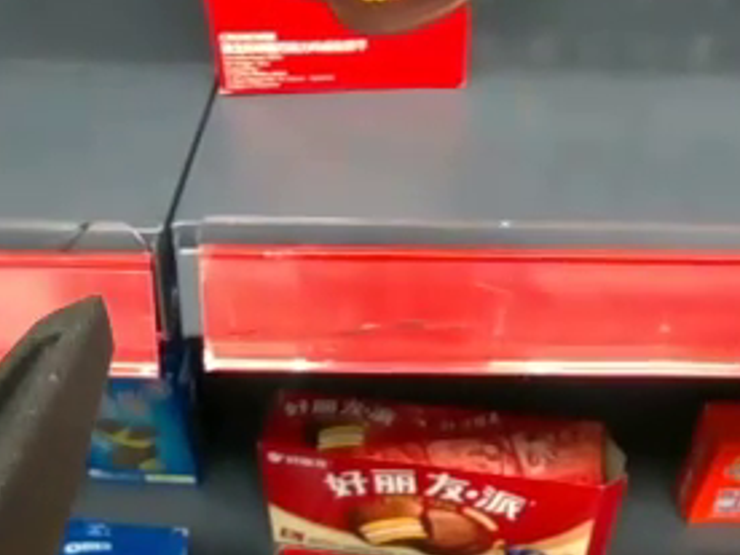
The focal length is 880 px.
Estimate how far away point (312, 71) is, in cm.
33.0
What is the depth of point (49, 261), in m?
0.279
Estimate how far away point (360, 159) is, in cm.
30.2
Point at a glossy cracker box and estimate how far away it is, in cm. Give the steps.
Location: (483, 489)
Opposite edges: (261, 466), (618, 505)
Apparent span = √((618 − 261)² + (505 − 466)²) = 359 px
Real span ≈ 24.3 cm
Depth = focal length × real span ÷ apparent span = 880 × 24.3 ÷ 359 = 59.6 cm
